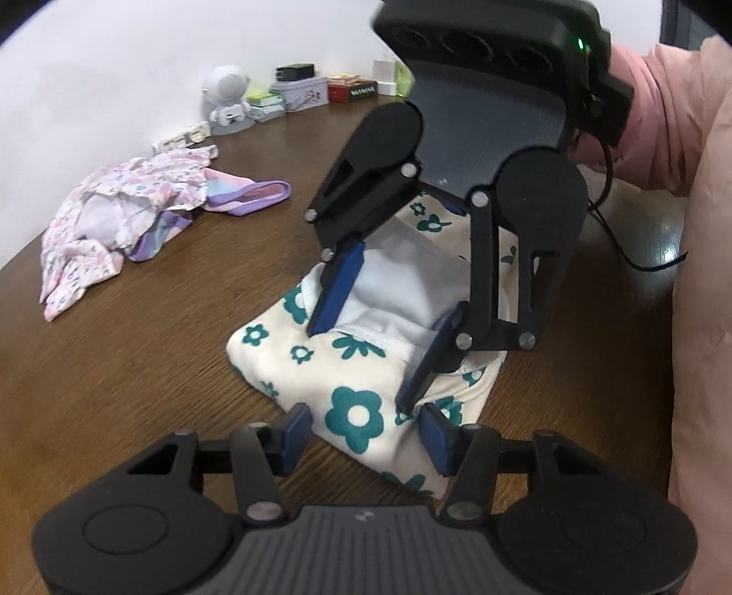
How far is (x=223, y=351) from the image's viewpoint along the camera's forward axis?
0.684 ft

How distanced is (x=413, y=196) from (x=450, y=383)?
3.83 inches

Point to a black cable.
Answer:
(646, 268)

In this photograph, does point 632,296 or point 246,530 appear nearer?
point 246,530

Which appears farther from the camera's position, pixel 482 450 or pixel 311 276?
pixel 311 276

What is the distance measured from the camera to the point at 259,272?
0.26m

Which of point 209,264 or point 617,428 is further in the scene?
point 209,264

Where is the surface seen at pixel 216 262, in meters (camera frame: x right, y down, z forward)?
(-0.126, -0.057, 0.265)

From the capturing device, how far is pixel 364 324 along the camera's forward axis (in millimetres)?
185

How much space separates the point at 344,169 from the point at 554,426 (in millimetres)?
188

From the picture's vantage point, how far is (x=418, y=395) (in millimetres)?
155

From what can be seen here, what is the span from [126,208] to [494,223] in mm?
324

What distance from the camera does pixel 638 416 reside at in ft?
0.55

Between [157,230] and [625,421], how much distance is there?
0.41 metres

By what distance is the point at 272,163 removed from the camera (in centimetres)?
39.0

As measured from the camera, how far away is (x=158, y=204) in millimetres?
260

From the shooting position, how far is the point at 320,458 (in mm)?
165

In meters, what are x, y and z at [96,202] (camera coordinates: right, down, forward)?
(-0.284, -0.135, 0.255)
